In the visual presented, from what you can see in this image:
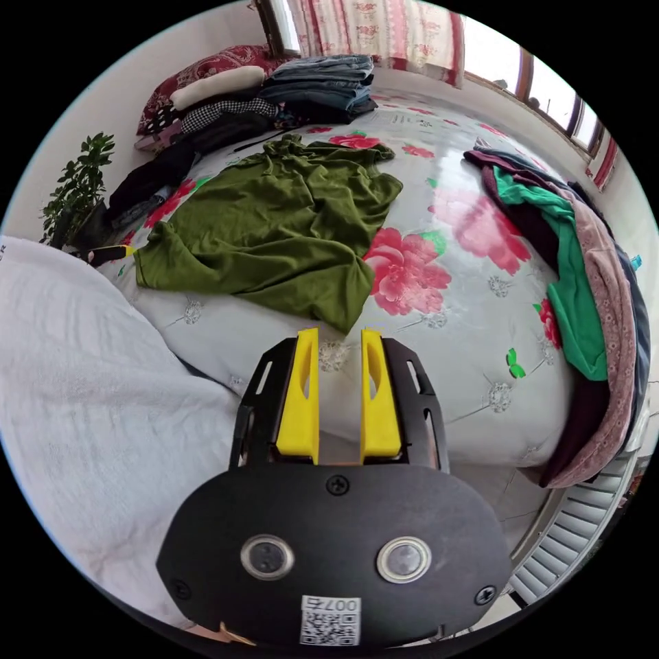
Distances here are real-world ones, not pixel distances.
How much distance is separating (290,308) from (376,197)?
9.23 inches

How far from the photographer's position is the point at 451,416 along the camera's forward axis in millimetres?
173

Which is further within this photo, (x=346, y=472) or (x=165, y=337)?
(x=165, y=337)

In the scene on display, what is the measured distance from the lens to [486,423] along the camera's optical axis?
0.163 m

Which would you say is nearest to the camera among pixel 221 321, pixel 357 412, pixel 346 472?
pixel 346 472

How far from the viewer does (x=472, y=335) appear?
0.649ft

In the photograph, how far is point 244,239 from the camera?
10.58 inches

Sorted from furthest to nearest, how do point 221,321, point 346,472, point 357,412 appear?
point 221,321, point 357,412, point 346,472

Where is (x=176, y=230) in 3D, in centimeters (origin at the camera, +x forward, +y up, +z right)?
(31.0, 23.2, -33.9)

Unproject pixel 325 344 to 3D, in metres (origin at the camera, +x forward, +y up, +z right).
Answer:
(0.213, -0.010, -0.004)

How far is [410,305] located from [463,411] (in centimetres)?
13.7

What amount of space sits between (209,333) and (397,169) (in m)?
0.484

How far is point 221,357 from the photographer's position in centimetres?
22.0

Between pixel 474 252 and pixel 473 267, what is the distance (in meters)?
0.033

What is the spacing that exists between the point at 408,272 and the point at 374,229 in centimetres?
8.3

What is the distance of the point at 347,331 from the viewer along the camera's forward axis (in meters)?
0.208

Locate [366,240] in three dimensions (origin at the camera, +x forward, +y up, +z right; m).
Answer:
(0.244, 0.130, 0.052)

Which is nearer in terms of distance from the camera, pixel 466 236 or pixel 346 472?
pixel 346 472

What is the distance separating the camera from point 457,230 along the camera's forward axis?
0.247m

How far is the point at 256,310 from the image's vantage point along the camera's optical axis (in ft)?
0.764

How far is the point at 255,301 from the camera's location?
236mm

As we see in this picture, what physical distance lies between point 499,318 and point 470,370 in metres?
0.092

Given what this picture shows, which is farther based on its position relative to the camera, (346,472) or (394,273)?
(394,273)
